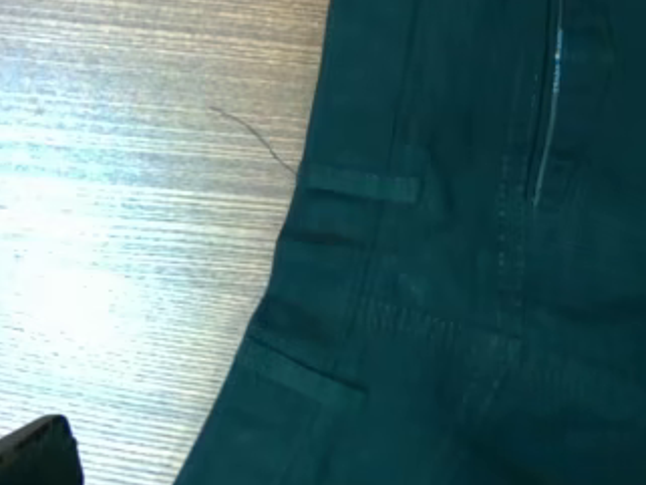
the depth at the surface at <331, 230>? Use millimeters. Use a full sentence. The distance between the lens and the surface at <331, 230> is 271 millimeters.
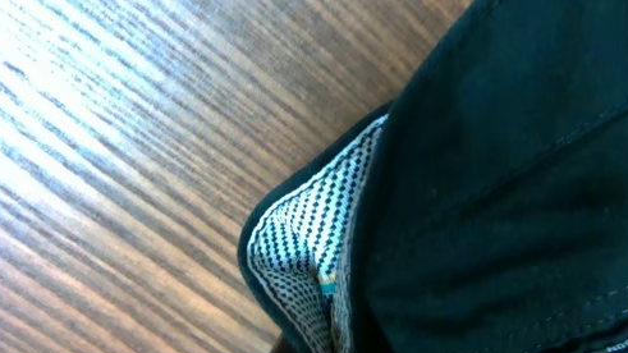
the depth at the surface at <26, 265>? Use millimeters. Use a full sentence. The distance between the lens and the surface at <26, 265> is 108 millimeters.
